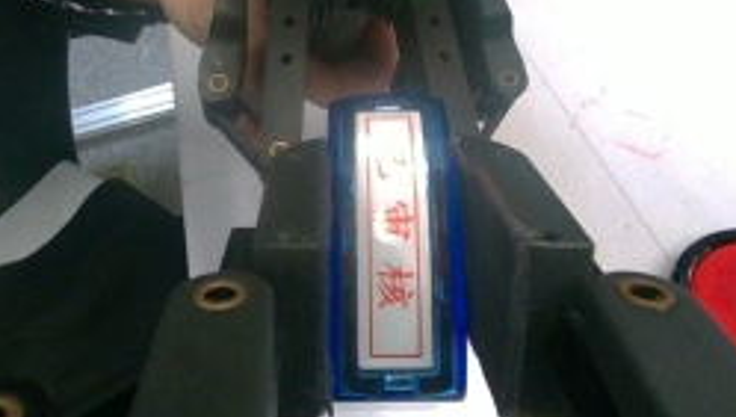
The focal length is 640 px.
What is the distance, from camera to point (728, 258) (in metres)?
0.258

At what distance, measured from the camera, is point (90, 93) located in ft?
4.816

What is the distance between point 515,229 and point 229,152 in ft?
0.916

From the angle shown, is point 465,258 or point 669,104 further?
point 669,104

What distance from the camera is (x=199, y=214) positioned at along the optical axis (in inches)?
12.44

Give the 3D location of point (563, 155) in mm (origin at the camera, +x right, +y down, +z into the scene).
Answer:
(94, -26, 314)

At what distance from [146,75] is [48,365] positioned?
1.303 m

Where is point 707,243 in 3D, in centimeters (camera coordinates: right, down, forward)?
(13.5, 1.4, 26.3)

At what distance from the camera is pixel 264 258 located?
0.246 feet

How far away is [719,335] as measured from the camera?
67 millimetres

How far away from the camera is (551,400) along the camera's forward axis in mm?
82

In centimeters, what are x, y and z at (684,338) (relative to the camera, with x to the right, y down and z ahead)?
(3.1, 1.3, 6.7)

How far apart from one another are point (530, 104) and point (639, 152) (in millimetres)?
58

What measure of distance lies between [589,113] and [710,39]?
0.291 feet

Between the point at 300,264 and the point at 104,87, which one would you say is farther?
the point at 104,87

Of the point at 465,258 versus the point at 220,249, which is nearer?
the point at 465,258

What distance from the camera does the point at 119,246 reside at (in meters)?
0.352

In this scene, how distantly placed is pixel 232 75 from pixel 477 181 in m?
0.083

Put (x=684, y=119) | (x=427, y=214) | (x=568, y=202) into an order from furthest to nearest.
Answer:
1. (x=684, y=119)
2. (x=568, y=202)
3. (x=427, y=214)

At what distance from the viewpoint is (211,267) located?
0.297m

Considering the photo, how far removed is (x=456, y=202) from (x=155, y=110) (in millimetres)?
1435

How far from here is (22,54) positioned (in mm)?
383

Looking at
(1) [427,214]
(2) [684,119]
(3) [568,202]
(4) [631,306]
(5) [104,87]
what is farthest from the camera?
(5) [104,87]
